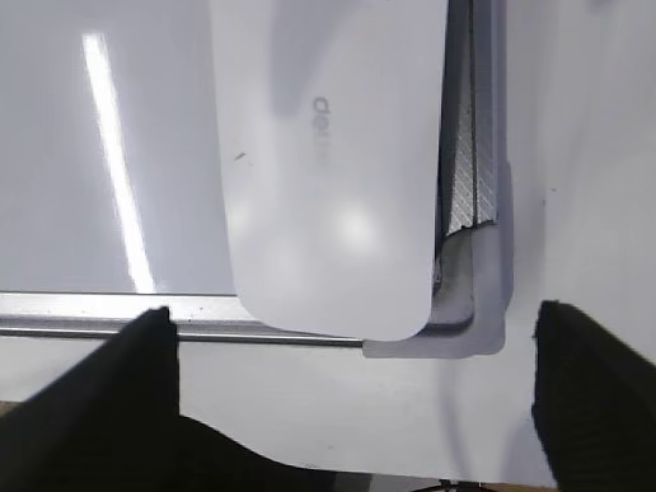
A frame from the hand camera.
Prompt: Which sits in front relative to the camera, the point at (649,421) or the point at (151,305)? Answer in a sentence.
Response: The point at (649,421) is nearer the lens.

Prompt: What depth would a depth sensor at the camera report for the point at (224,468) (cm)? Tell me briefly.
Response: Roughly 28.0 cm from the viewpoint.

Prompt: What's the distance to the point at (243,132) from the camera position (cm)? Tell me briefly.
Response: About 17.0 cm from the camera.

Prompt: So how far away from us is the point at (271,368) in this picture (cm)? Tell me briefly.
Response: Approximately 25.4 cm.

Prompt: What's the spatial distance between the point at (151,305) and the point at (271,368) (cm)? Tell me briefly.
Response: Just about 5.3 cm.

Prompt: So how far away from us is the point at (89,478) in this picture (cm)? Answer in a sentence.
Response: That's 8.8 cm.

